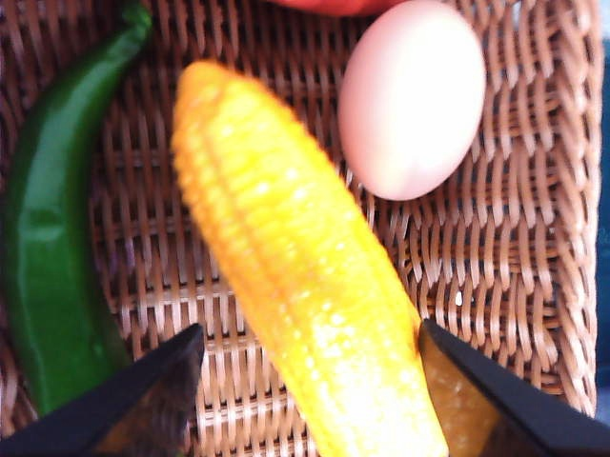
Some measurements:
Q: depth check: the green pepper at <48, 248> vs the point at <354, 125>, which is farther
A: the point at <354, 125>
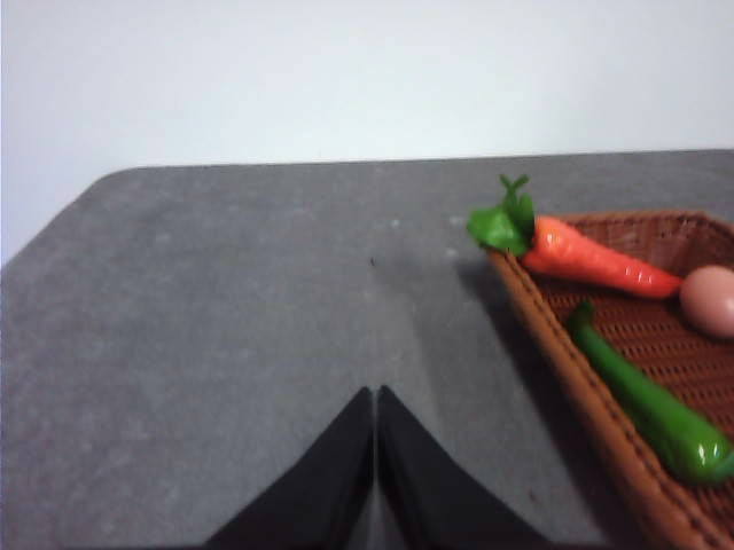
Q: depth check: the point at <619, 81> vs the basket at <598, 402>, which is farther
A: the point at <619, 81>
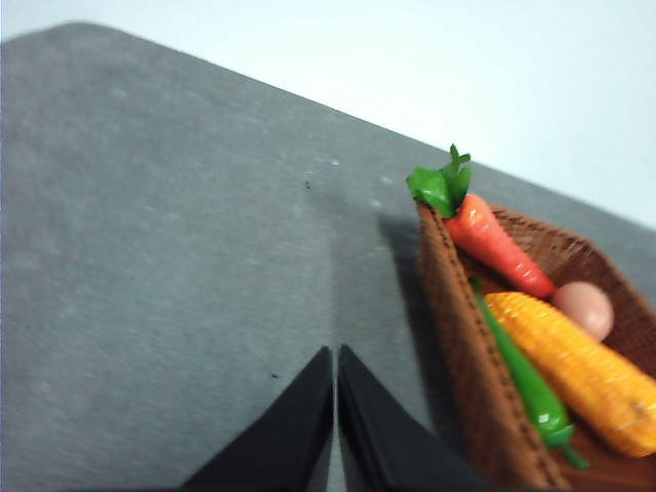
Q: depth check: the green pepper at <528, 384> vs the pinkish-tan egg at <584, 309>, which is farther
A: the pinkish-tan egg
